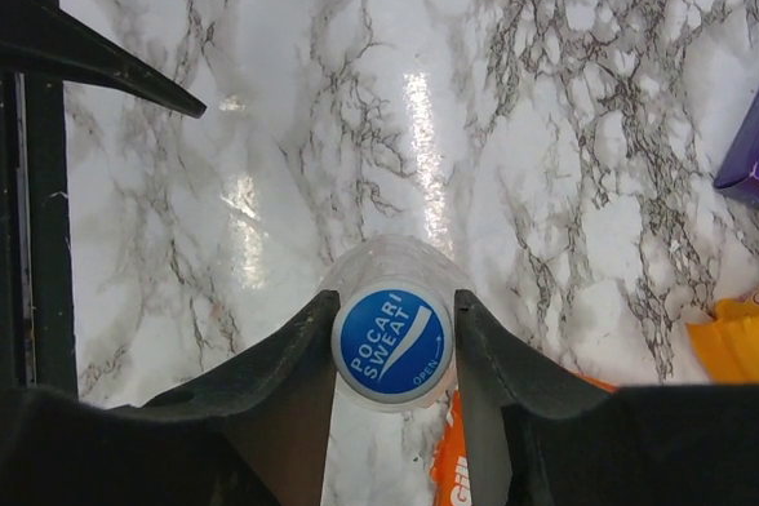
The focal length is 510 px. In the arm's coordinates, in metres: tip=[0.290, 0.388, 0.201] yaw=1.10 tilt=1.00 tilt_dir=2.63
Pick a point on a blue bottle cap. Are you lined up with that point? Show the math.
Blue bottle cap: at (391, 329)
Spot straight below the gripper: (395, 303)
Offset right in the picture ~ -0.001 m
Offset up in the picture ~ -0.006 m
Picture right, in the arm's axes = (cos(yaw), sin(yaw)) = (cos(1.10), sin(1.10)) = (0.454, 0.891)
Picture up, in the arm's axes = (-sin(yaw), cos(yaw)) = (-0.891, 0.454)
Move = offset right * picture right + offset up * picture up = -0.001 * (0.454, 0.891) + (-0.006) * (-0.891, 0.454) = (0.005, -0.004) m
New position = tip + move = (0.290, 0.388) + (0.005, -0.004) = (0.295, 0.384) m
Distance to move = sqrt(0.005**2 + (-0.004)**2) = 0.006 m
Lined up (within 0.02 m)? 0.006 < 0.02, so yes
